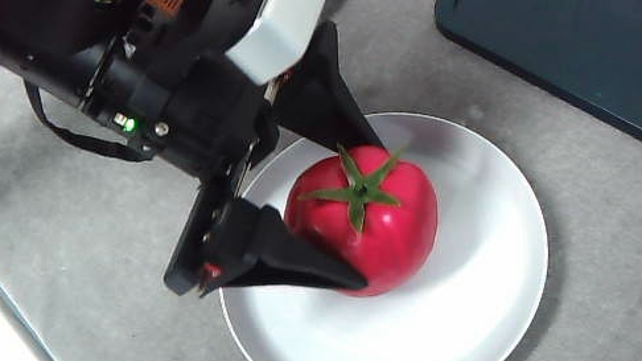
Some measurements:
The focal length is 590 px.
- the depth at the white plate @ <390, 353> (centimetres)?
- Roughly 32.9 centimetres from the viewpoint.
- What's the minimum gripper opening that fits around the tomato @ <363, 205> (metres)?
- 0.073 metres, roughly.
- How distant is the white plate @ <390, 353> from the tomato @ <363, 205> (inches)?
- I get 3.6 inches.
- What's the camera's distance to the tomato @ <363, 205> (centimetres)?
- It's 28.4 centimetres away.
